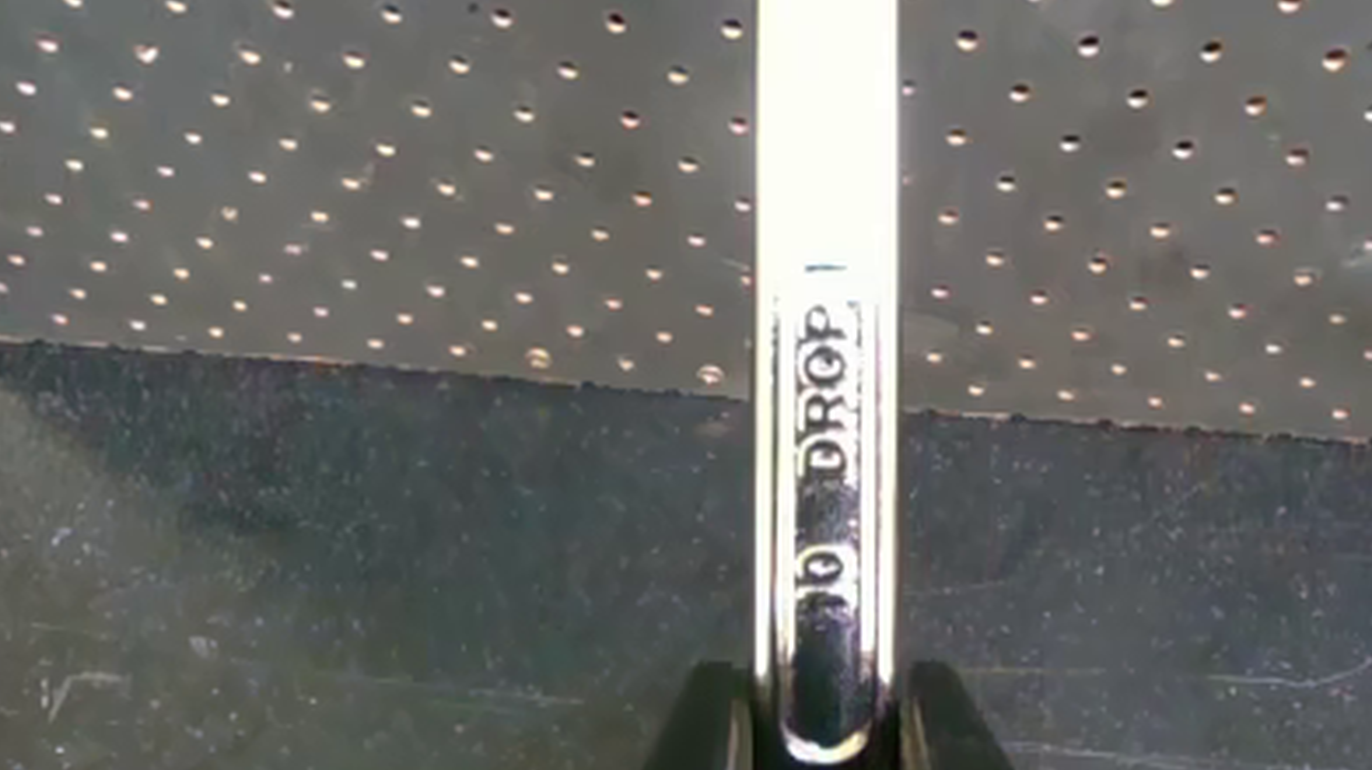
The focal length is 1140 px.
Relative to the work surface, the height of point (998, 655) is 0.000 metres.
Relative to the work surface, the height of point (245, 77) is 0.111 metres.
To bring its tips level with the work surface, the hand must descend 0.191 metres.
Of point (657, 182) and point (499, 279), point (657, 182) is higher.
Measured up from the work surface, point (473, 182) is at 0.081 metres.
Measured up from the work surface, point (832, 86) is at 0.235 metres.
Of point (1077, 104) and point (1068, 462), point (1068, 462) is lower.
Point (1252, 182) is 0.095 metres above the work surface.
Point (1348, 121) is 0.114 metres above the work surface.
